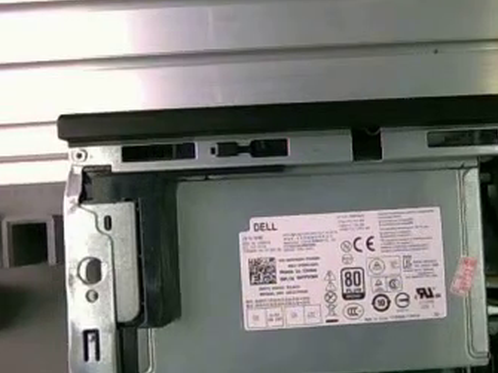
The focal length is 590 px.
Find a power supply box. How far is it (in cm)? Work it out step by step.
Pixel: (317, 271)
Edges: (179, 281), (479, 264)
Apparent size = √((479 - 179)² + (281 - 264)²) = 300 px
Actual size ≈ 11.4 cm
Depth = focal length × actual size / apparent size = 590 × 11.4 / 300 = 22.4 cm
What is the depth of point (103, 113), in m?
0.21
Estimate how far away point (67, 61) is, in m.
0.38
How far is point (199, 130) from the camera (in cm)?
21.2
